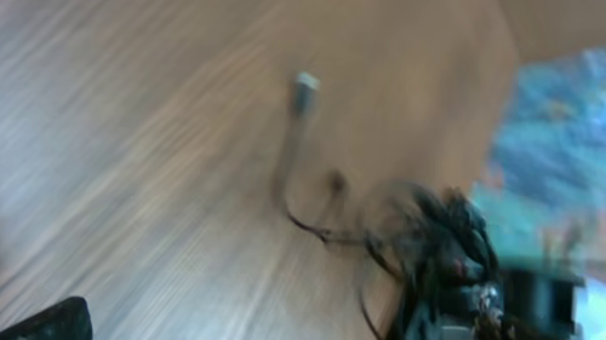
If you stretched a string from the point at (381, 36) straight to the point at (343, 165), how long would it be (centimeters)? about 18.0 cm
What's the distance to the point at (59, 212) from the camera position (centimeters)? about 25.3 cm
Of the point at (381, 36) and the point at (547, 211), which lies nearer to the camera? the point at (381, 36)
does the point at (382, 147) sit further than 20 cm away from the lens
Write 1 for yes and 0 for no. 1
